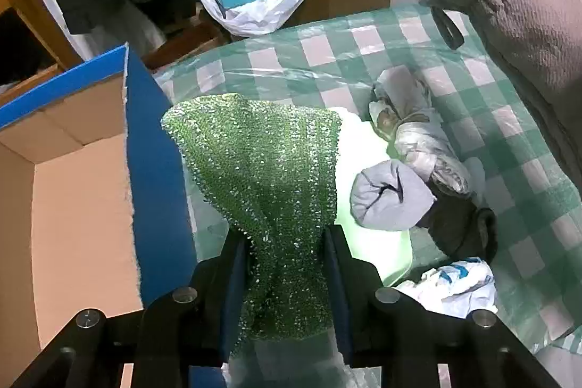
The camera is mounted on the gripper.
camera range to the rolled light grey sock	23.3 cm
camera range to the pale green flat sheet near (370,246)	24.6 cm
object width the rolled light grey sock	5.9 cm
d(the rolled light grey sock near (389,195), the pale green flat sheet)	4.7 cm
